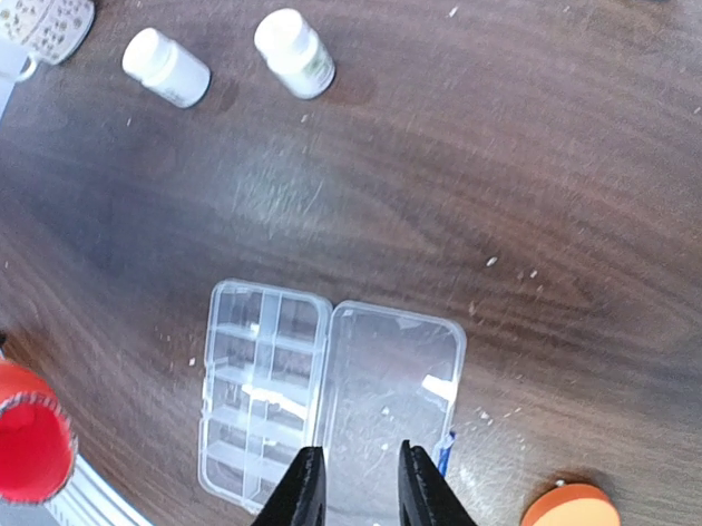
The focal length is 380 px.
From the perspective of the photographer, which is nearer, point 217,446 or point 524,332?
point 524,332

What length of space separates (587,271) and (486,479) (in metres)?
0.116

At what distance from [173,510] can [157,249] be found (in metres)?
0.191

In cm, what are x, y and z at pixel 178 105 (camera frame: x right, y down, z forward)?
(-12.2, -11.1, 23.3)

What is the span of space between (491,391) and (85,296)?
0.297 metres

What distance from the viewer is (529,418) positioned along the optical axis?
0.528 feet

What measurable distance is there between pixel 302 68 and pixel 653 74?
20.4cm

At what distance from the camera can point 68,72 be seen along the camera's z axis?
302 millimetres

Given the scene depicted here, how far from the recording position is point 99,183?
0.846ft

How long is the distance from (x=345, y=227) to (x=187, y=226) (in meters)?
0.106

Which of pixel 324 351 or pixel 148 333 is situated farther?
pixel 148 333

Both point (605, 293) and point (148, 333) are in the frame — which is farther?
point (148, 333)

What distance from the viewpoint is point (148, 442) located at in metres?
0.223

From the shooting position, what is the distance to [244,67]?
0.225m

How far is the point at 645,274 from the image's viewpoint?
0.150m

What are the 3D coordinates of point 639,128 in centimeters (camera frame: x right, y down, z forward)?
(15.6, -7.2, 15.4)

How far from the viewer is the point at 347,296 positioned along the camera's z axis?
19.2 cm

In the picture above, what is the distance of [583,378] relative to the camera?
0.509 ft

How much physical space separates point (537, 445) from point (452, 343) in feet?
0.231

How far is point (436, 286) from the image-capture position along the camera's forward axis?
180 millimetres

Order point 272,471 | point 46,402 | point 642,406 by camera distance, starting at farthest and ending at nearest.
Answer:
point 272,471
point 642,406
point 46,402

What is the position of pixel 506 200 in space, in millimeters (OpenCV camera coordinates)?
(76, -31, 174)

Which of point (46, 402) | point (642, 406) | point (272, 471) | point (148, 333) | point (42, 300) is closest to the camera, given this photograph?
point (46, 402)
